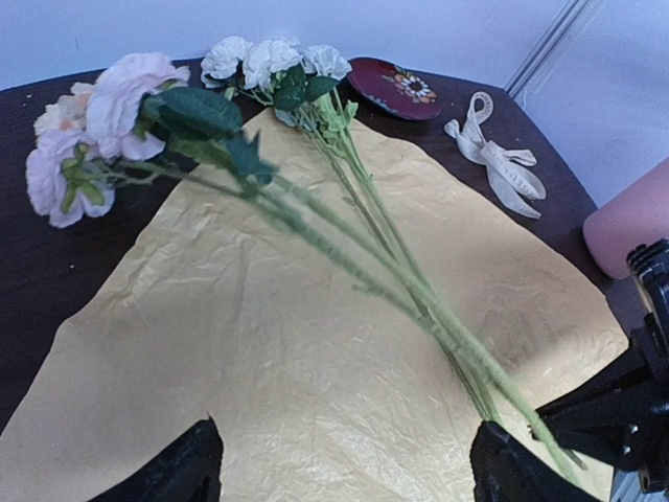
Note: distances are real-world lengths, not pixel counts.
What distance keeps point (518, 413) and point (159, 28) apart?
59.9cm

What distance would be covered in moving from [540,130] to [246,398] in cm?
83.6

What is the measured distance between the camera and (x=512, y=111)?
0.645 metres

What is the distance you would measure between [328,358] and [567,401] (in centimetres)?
16.7

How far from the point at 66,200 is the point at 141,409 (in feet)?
0.482

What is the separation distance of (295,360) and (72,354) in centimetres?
16.2

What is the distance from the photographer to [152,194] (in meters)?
0.274

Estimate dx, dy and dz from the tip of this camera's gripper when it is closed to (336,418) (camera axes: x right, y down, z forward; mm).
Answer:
(-7, 58, 137)

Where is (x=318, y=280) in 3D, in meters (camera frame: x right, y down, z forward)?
(-0.021, 0.016, 0.286)

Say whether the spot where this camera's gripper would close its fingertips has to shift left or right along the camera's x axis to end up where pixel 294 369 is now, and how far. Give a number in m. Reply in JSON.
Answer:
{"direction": "left", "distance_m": 0.036}

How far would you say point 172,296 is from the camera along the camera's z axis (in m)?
0.237

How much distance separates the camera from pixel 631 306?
46.0 cm

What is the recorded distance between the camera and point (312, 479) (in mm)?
201

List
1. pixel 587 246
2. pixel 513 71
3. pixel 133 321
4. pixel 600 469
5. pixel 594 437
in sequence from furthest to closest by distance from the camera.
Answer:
pixel 513 71, pixel 587 246, pixel 600 469, pixel 133 321, pixel 594 437

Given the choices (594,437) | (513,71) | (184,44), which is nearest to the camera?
(594,437)

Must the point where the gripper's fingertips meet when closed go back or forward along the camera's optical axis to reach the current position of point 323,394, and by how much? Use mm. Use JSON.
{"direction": "forward", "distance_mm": 145}

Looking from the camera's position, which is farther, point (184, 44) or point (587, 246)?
point (587, 246)

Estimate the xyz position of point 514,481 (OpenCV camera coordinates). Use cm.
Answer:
(4.0, 5.1, 6.4)

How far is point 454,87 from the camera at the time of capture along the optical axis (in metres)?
0.595

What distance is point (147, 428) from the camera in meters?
0.184

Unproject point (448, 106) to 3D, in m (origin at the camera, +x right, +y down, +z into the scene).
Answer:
(0.178, -0.262, 0.540)

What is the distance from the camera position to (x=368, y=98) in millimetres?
437

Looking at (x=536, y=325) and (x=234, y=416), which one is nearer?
(x=234, y=416)

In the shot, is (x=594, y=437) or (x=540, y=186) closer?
(x=594, y=437)

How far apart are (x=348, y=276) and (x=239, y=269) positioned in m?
0.091

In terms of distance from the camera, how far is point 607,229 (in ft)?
1.427

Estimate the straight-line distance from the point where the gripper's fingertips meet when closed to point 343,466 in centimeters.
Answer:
14.8
